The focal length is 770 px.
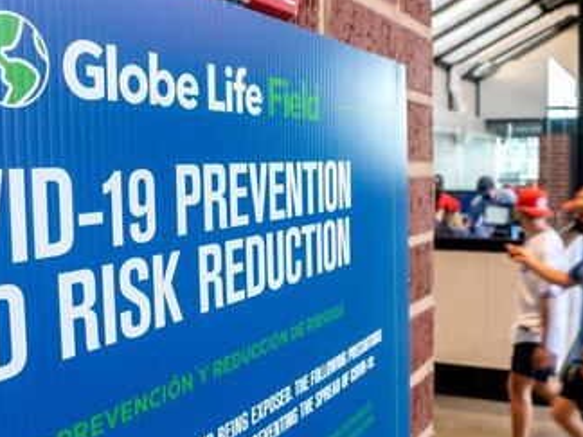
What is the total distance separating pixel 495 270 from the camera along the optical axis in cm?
614

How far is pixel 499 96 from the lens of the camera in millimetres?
29747

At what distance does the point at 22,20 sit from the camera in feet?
1.98

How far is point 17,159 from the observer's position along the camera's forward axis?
0.60 metres

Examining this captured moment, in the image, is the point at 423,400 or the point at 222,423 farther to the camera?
the point at 423,400

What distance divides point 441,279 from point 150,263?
5.82 meters

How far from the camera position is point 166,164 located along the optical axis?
756 millimetres

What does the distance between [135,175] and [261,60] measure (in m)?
0.26

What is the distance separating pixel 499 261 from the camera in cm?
610

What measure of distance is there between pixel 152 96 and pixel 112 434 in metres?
0.30

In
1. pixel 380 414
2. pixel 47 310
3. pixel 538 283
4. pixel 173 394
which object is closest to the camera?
pixel 47 310

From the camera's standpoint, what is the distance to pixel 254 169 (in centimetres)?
89

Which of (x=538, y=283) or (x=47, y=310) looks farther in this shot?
(x=538, y=283)

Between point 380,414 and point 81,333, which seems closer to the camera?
point 81,333

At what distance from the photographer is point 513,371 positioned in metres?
4.57

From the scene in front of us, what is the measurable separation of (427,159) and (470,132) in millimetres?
24706

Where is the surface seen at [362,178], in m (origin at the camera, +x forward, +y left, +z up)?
(1.15, -0.11, 0.06)

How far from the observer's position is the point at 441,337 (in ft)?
20.8

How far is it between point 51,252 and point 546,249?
13.5ft

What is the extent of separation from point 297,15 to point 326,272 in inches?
13.9

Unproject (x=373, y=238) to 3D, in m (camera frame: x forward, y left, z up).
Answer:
(1.19, -0.13, -0.03)

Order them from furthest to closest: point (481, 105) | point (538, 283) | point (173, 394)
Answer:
point (481, 105) → point (538, 283) → point (173, 394)

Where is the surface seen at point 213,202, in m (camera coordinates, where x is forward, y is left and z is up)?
(0.82, 0.08, 0.02)
